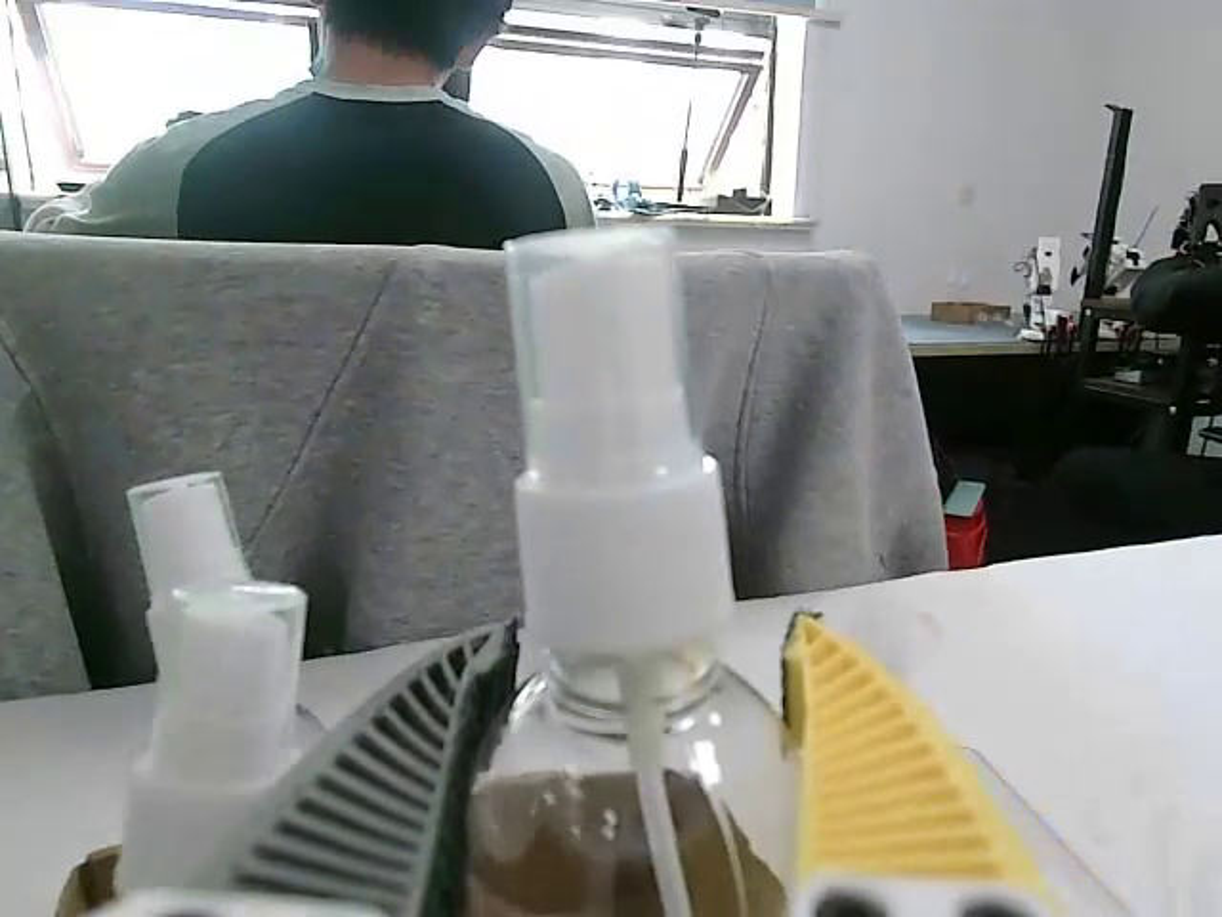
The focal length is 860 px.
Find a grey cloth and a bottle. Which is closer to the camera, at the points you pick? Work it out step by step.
Grey cloth: at (333, 377), depth ≈ 38.7 cm
Bottle: at (218, 749), depth ≈ 12.5 cm
Comparison: 12.5 < 38.7
Closer to the camera: bottle
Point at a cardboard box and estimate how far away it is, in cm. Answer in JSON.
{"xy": [951, 314], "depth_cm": 213.5}
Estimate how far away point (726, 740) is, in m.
0.099
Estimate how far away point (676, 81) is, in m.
2.252
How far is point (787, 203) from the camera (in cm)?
231.5
